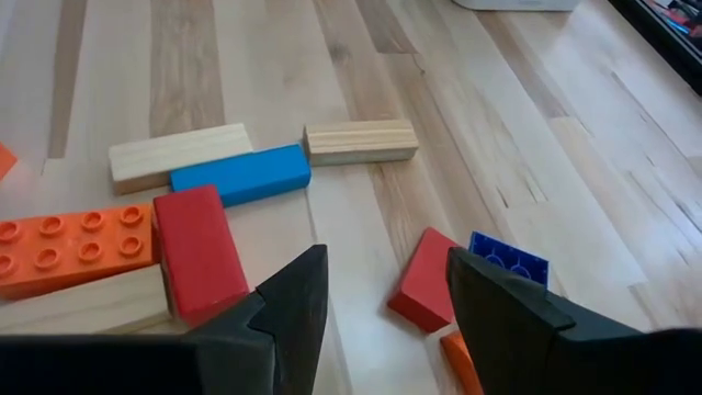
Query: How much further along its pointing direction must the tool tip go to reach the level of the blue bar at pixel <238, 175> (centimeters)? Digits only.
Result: 9.9
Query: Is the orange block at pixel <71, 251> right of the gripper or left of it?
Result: left
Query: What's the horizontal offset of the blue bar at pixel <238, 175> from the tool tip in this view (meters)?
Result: left by 0.078
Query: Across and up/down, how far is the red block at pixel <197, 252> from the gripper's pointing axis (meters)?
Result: left by 0.082, down by 0.023
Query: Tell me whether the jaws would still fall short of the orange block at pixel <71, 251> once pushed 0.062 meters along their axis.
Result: no
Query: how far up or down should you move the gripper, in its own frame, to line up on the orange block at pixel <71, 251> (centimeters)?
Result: down by 2.2
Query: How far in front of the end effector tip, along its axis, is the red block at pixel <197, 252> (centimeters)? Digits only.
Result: 4.6
